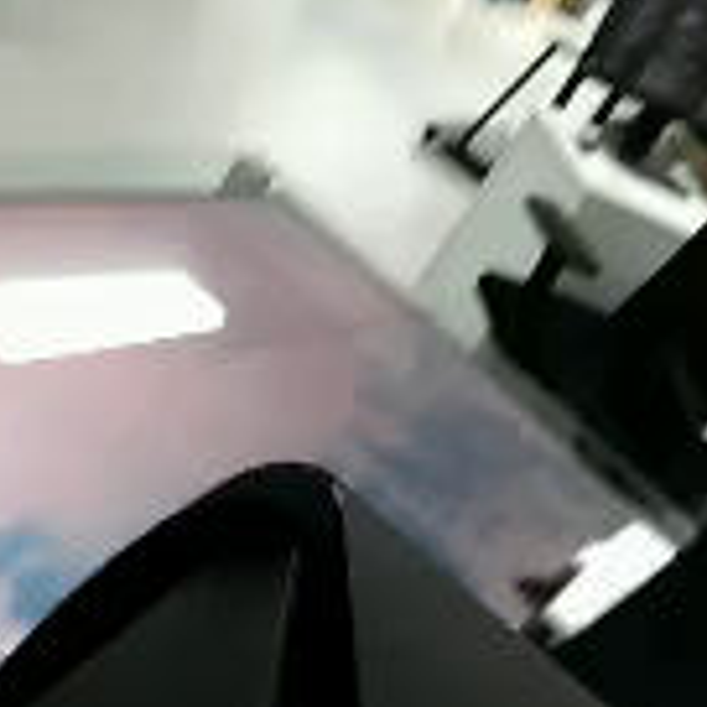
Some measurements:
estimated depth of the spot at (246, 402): 107.7 centimeters
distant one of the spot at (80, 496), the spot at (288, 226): the spot at (288, 226)
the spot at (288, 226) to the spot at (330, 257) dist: 6.4 centimeters
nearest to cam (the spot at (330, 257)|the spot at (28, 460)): the spot at (28, 460)
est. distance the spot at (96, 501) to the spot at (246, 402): 23.5 centimeters
